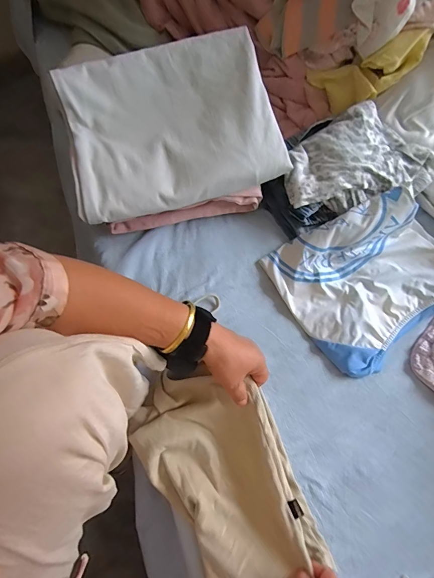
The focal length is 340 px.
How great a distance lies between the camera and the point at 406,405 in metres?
0.486

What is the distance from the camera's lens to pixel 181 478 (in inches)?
17.26

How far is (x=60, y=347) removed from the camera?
23.8 cm

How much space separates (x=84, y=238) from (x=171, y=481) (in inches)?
17.73

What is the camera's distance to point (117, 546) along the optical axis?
0.801 metres

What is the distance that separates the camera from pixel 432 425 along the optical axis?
1.557ft

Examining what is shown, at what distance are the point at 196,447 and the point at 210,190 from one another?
35.8 centimetres

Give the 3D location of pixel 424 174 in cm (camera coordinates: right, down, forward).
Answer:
(32.0, -17.6, 53.0)

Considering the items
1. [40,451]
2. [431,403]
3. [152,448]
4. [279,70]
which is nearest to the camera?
[40,451]

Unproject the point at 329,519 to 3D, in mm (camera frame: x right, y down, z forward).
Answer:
(145, 298, 443)

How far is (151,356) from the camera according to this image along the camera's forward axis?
37.6 centimetres

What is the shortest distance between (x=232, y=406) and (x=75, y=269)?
0.268 m

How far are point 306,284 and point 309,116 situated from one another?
0.302 metres

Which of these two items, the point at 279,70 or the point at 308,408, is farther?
the point at 279,70

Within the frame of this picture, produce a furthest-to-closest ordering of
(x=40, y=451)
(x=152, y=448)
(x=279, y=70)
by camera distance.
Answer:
(x=279, y=70), (x=152, y=448), (x=40, y=451)

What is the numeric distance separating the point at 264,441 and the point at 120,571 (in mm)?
625

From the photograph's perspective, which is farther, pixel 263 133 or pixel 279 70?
pixel 279 70

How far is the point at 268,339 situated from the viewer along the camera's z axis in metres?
0.516

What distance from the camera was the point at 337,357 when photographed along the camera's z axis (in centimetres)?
49.9

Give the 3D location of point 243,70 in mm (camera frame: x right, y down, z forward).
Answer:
(38, -308, 485)

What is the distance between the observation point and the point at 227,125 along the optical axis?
0.487m

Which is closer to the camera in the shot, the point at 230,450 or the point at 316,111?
the point at 230,450

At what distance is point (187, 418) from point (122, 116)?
0.446m
